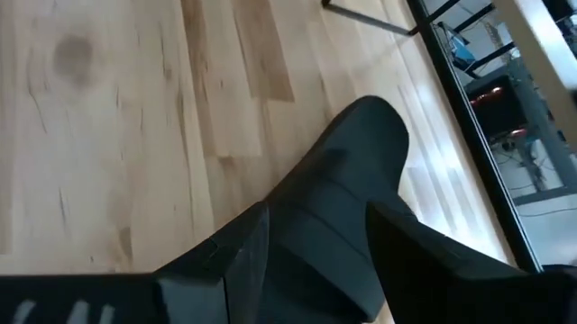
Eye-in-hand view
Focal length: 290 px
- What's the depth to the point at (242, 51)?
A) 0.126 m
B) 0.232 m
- B)
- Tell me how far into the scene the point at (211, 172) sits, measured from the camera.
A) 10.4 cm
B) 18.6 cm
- B)
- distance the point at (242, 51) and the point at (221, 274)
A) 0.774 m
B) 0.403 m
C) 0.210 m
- C)
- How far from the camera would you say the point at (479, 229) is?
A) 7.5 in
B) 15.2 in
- B)
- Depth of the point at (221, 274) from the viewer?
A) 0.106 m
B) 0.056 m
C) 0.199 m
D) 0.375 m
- B)
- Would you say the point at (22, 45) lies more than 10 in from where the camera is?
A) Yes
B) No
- B)
